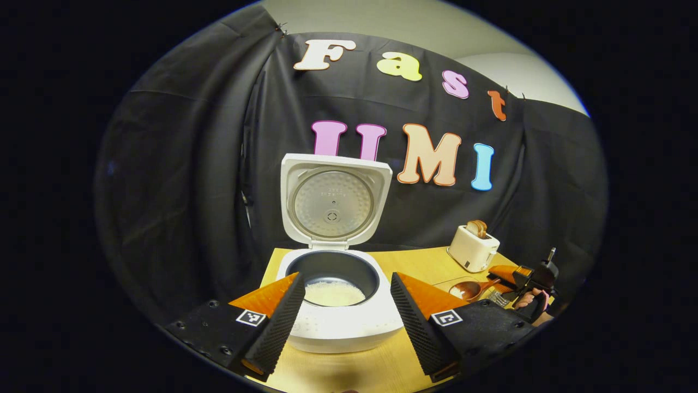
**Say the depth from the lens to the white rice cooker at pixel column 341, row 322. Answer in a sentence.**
The estimated depth of the white rice cooker at pixel column 341, row 322 from the camera is 195 mm.

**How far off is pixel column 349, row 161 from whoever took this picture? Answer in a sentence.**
By my estimate, pixel column 349, row 161 is 317 mm from the camera.

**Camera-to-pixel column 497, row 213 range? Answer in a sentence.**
From the lens, pixel column 497, row 213 is about 716 mm away.

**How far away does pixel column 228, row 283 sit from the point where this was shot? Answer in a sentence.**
The estimated depth of pixel column 228, row 283 from the camera is 541 mm.

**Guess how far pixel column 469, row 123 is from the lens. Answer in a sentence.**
Pixel column 469, row 123 lies at roughly 641 mm from the camera.

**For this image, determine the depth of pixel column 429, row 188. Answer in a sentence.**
The range from the camera to pixel column 429, row 188 is 734 mm.

